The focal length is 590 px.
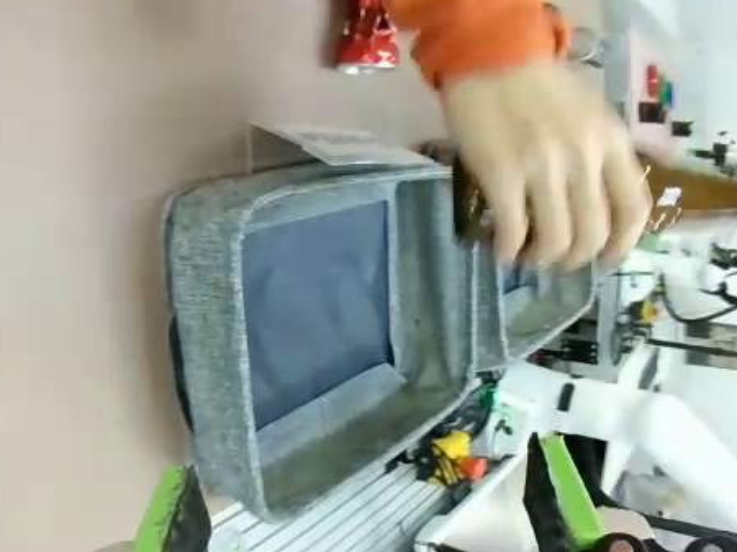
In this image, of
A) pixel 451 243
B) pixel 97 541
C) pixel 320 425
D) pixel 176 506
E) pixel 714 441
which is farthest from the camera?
pixel 714 441

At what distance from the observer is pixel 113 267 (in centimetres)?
33.7

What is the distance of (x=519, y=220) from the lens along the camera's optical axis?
27.6 centimetres

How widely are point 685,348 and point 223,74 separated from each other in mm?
3245

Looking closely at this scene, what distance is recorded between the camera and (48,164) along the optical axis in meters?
0.29

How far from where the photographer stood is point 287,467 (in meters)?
0.45

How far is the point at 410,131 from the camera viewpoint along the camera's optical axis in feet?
1.89

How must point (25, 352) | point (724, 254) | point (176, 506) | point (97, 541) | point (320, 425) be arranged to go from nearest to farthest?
point (176, 506), point (25, 352), point (97, 541), point (320, 425), point (724, 254)

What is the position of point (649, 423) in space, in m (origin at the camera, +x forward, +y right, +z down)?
(0.953, 0.501, 0.254)

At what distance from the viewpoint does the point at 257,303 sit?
429 millimetres

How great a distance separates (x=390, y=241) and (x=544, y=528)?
0.45m

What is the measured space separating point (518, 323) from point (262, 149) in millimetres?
418

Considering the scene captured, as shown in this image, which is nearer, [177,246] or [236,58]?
[177,246]

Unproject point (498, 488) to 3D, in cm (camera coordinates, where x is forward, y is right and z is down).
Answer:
(112.7, 26.6, 42.6)

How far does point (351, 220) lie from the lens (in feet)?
1.67

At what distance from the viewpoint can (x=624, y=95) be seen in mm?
1862

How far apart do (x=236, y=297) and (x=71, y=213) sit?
10.9 centimetres

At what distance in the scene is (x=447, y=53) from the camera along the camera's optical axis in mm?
272

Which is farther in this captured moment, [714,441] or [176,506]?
[714,441]

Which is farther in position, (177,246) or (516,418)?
(516,418)

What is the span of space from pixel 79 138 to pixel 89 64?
0.04 m

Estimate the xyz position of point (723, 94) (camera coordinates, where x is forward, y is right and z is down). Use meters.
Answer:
(3.184, 2.243, -1.173)

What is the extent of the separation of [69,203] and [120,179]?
0.120 feet
